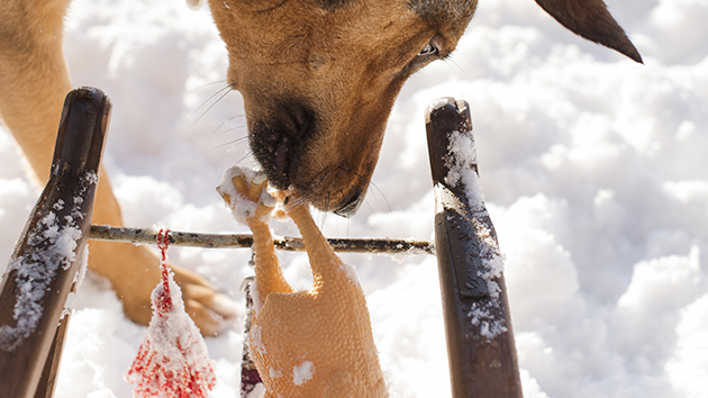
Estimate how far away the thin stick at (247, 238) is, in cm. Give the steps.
Endpoints: (89, 234), (435, 249)
True size ~ 18.0 cm
Size in pixels = sqrt((435 - 89)**2 + (249 - 234)**2) = 346 px
Focal length ~ 2110 px
Depth = focal length * true size / size in pixels = 2110 * 18.0 / 346 = 109.8 cm
